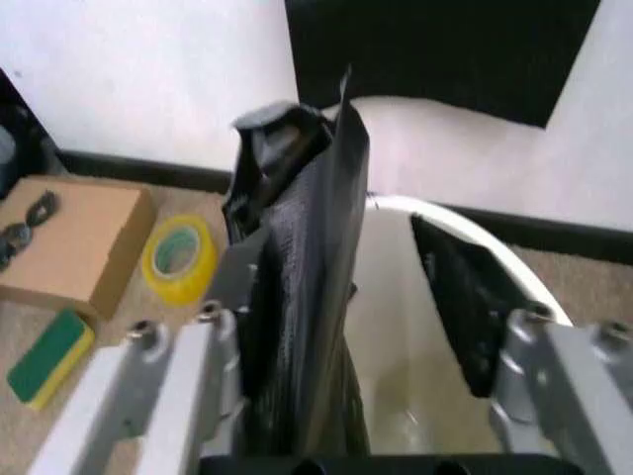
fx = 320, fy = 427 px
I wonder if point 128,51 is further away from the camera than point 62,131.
no

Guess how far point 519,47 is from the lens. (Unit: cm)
approx. 32.5 cm

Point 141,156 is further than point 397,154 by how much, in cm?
approx. 17.2 cm

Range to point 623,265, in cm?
approx. 49.8 cm

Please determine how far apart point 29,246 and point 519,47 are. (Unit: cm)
approx. 78.7 cm

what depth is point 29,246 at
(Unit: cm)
approx. 57.9 cm

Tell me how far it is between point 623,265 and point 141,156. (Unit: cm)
approx. 87.5 cm

